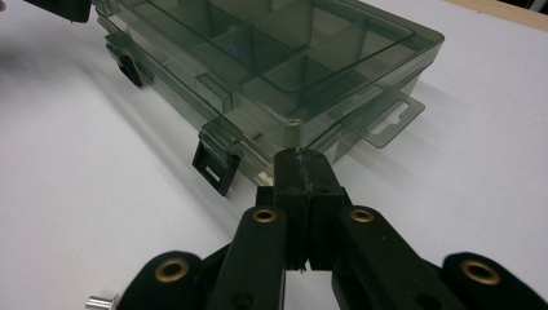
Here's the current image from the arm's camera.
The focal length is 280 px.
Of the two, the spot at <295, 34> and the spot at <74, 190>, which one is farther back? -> spot at <295, 34>
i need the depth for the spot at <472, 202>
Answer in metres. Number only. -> 0.147
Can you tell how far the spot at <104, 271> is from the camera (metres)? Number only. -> 0.126
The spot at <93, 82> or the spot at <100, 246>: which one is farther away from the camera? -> spot at <93, 82>
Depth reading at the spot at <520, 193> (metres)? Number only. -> 0.150
